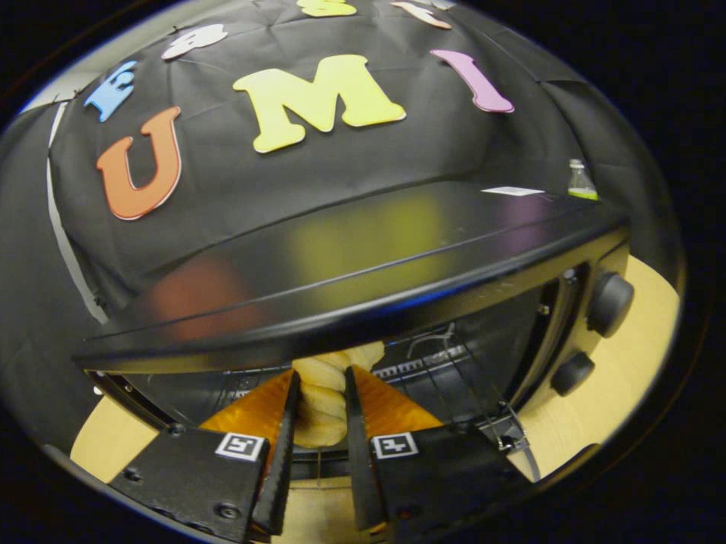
Query: Give the 3D distance separating pixel (364,174) and pixel (336,158). Report lengths in cm. Use a full sentence.
Result: Pixel (364,174) and pixel (336,158) sit about 7 centimeters from each other.
Query: Which one's nearer, pixel (265,106) or pixel (480,165)? Use a full sentence.
Result: Between pixel (265,106) and pixel (480,165), the one that comes first in depth is pixel (265,106).
Query: what is distance of pixel (330,141) to the camera
Report lengths in cm. Use a full sentence.
Result: Along the camera's viewing axis, pixel (330,141) is 44 centimeters out.
